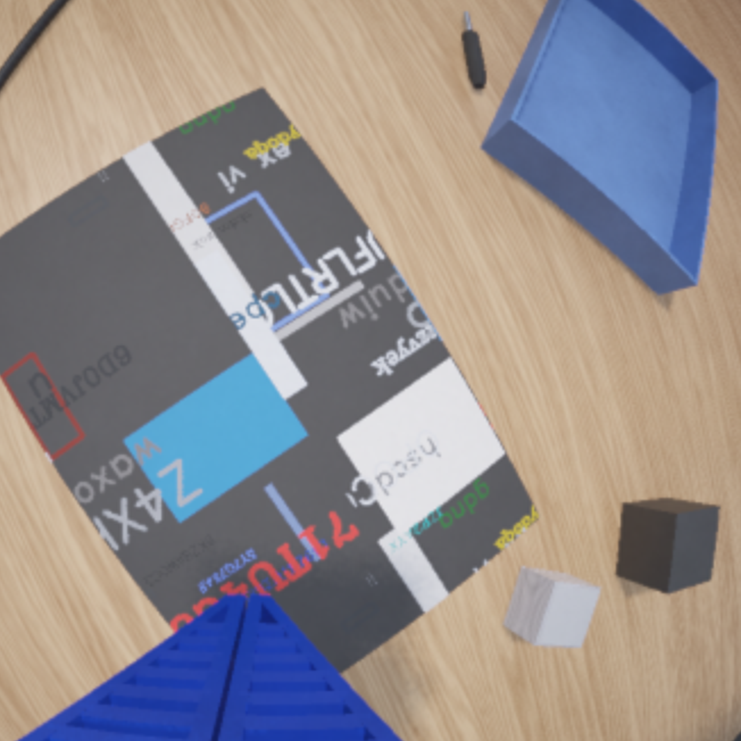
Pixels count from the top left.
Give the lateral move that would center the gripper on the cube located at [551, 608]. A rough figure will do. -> 116 mm right
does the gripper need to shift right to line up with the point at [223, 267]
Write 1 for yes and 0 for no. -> 0
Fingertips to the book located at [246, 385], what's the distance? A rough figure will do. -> about 71 mm
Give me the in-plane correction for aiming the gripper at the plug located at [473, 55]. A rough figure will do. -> 100 mm right, then 209 mm up
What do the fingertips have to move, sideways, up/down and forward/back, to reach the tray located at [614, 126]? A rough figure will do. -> 195 mm right, then 194 mm up, then 139 mm forward
